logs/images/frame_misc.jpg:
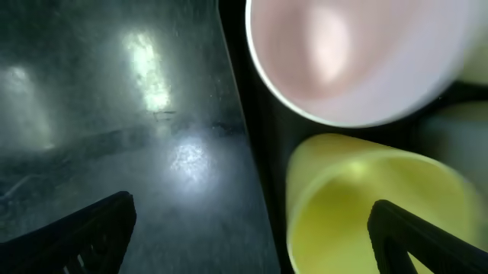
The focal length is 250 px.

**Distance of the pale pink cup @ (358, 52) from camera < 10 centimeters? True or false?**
false

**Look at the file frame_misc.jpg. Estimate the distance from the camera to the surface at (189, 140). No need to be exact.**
19 centimeters

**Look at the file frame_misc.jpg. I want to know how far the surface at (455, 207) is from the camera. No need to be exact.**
12 centimeters

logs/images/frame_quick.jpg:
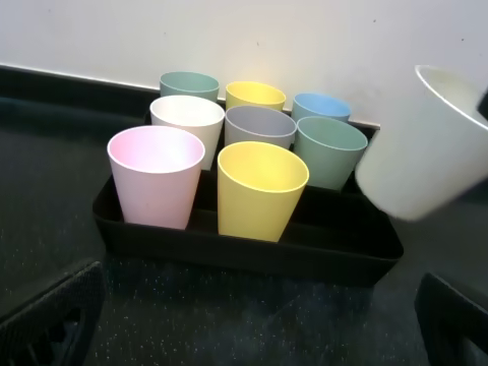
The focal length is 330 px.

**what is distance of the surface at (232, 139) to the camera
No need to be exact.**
35 centimeters

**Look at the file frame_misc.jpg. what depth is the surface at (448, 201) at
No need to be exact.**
12 centimeters

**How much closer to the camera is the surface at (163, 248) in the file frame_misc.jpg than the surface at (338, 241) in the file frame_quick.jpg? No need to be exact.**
14 centimeters

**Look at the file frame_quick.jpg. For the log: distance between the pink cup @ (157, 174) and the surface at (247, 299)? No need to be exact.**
13 centimeters

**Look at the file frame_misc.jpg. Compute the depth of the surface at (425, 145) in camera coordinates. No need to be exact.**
17 centimeters

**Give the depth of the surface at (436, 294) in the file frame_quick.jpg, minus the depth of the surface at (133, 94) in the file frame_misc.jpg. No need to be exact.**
-10 centimeters

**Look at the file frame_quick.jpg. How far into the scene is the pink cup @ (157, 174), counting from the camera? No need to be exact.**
25 centimeters

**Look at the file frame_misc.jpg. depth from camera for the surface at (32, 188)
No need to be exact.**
20 centimeters

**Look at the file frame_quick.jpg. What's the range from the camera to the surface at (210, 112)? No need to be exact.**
37 centimeters

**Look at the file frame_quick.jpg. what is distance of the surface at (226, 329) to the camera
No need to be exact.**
25 centimeters

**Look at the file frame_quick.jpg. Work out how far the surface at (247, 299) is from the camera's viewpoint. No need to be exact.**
27 centimeters

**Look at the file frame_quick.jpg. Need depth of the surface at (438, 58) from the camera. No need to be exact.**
48 centimeters

